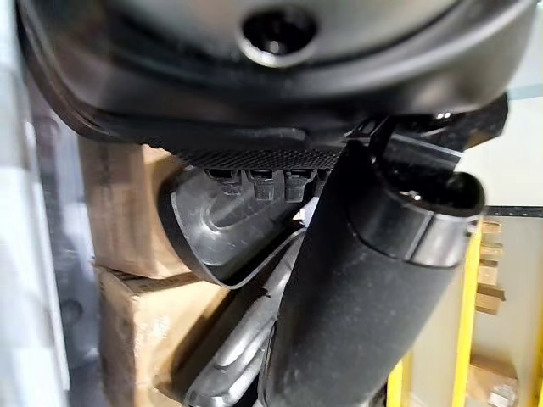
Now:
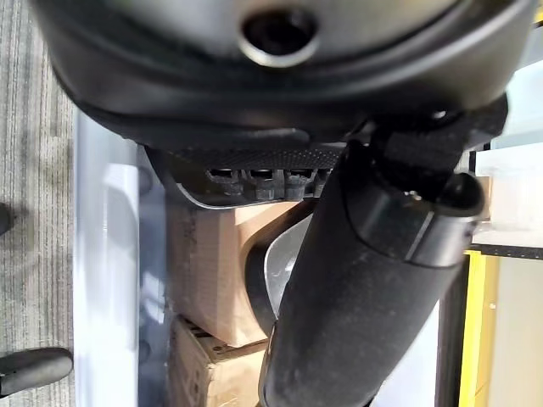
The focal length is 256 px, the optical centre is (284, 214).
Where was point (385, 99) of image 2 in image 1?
on the gripper
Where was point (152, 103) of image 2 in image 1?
on the gripper
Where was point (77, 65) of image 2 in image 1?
on the gripper
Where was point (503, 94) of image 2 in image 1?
on the gripper
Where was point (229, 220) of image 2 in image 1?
[139, 157]
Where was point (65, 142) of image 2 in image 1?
out of view
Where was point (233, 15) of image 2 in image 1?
on the gripper
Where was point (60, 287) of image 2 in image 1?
out of view
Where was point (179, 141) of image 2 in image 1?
on the gripper
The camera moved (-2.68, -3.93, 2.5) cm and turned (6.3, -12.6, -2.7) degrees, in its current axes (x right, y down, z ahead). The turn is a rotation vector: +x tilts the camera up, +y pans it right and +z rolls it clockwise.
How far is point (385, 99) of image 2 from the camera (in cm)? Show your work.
Same point in image 1: it moves with the camera, so can't triangulate
Estimated depth ≈ 5.1 cm
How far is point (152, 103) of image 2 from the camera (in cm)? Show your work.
Same point in image 1: it moves with the camera, so can't triangulate
Estimated depth ≈ 5.2 cm
